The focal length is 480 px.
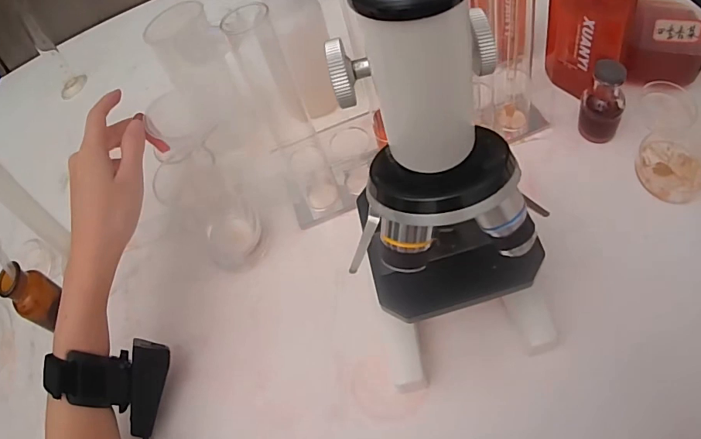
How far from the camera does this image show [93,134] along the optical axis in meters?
0.295

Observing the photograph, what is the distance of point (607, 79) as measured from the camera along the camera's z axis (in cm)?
31.4

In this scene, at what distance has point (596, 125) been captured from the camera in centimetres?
35.3

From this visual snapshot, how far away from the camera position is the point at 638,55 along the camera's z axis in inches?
14.52

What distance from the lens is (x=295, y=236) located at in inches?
14.93

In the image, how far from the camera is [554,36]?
0.366 metres

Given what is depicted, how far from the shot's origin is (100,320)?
293mm

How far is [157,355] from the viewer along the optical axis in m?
0.313

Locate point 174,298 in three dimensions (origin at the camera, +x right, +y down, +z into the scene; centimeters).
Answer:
(-14.9, 6.8, 37.7)

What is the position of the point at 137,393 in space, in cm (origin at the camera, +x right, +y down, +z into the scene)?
(-15.3, 12.4, 29.8)

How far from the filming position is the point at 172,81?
0.373m

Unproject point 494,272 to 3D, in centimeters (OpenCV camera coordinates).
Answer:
(7.2, 2.7, 23.3)
